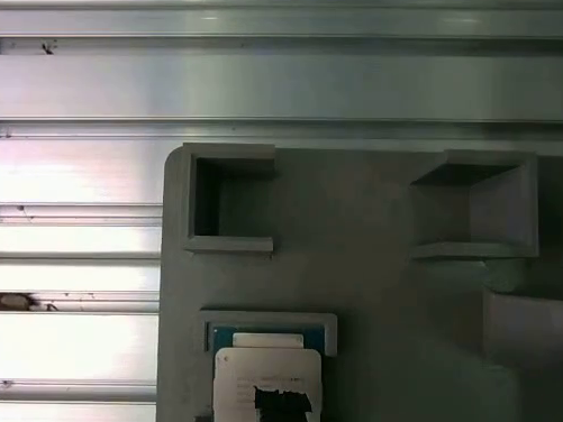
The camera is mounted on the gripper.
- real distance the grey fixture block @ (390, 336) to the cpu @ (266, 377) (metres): 0.06
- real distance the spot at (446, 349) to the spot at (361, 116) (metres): 0.11
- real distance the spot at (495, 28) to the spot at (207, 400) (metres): 0.21
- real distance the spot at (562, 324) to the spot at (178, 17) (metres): 0.20
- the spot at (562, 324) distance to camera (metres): 0.15
